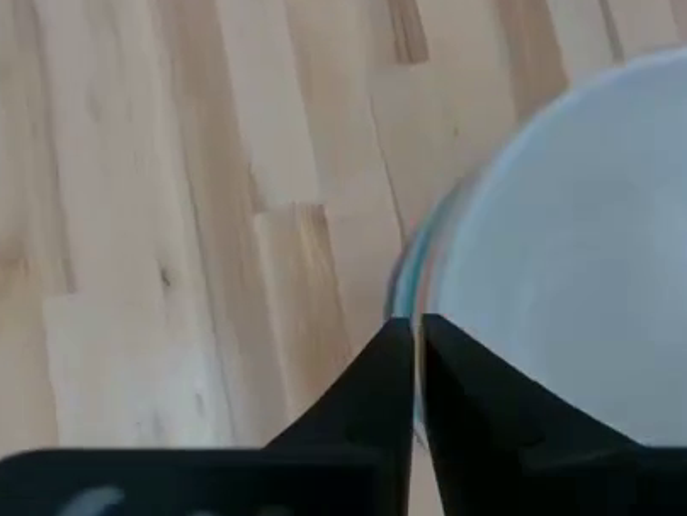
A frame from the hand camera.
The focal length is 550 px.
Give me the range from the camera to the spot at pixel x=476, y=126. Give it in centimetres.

35.4

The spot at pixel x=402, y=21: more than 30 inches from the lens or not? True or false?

false

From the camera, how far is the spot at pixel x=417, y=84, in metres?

0.356

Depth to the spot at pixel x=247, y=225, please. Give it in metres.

0.341

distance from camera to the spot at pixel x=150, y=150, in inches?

13.5

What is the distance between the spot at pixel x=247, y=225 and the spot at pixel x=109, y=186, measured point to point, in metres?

0.088

